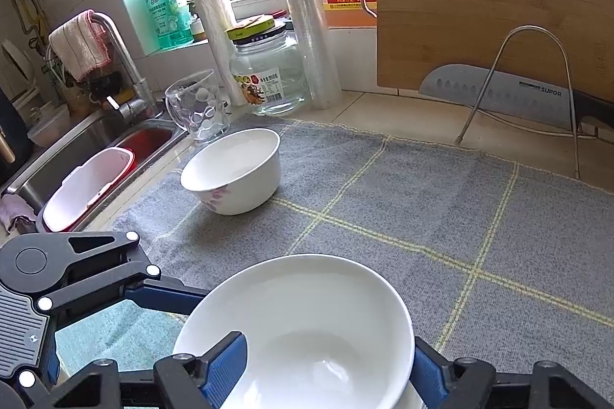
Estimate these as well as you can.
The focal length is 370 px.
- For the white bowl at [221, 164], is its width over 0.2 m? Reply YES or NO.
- NO.
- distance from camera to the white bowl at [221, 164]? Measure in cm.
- That's 40.2 cm.
